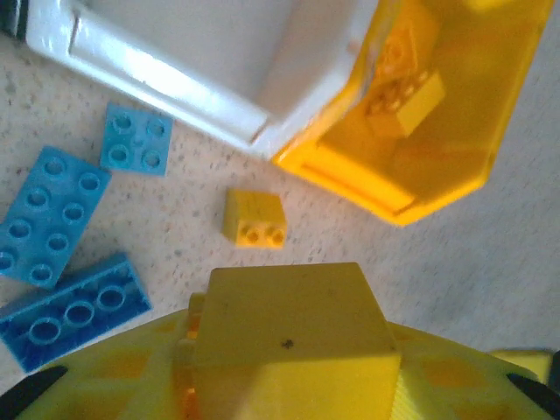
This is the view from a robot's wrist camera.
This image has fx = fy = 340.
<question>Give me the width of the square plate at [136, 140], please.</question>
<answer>roughly 3.1 cm</answer>
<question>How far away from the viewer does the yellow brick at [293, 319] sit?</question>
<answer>Roughly 7.3 cm from the viewpoint.</answer>
